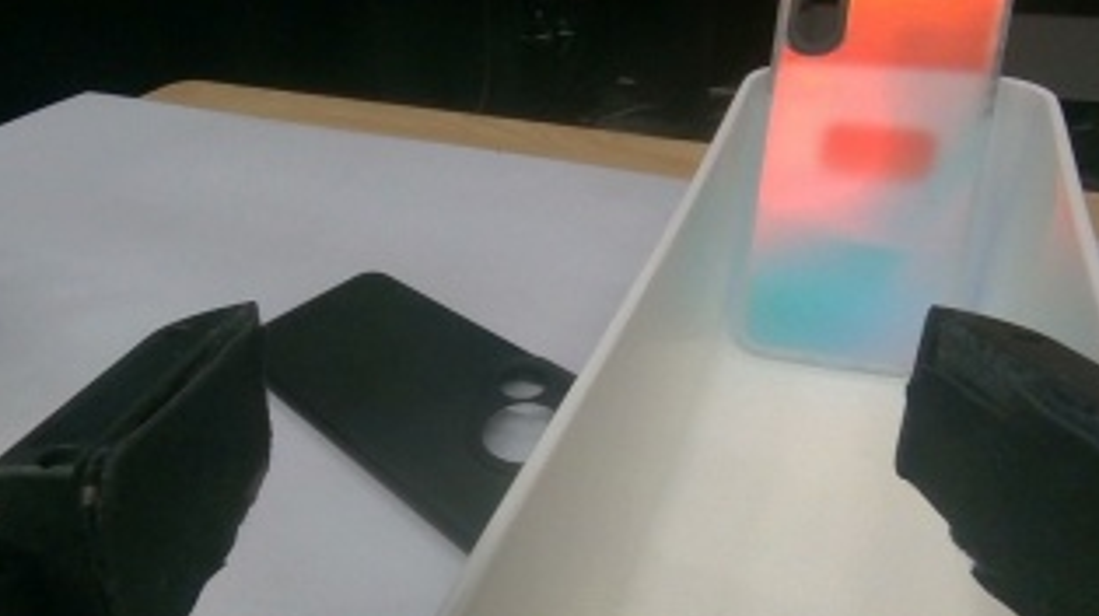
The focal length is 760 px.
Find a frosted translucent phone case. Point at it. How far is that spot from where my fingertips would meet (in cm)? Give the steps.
Where the fingertips would meet: at (566, 347), depth ≈ 11.2 cm
Frosted translucent phone case: at (880, 99), depth ≈ 26.9 cm
Forward = object depth − fingertip depth = 26.9 − 11.2 = 15.7 cm
Right of the fingertips ≈ 12.4 cm
Down from the fingertips ≈ -7.8 cm
Straight-line distance = √(forward² + right² + down²) = √(15.7² + 12.4² + (-7.8)²) = 21.5 cm
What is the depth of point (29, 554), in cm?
6.2
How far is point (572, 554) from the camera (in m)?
0.16
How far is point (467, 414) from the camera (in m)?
0.27
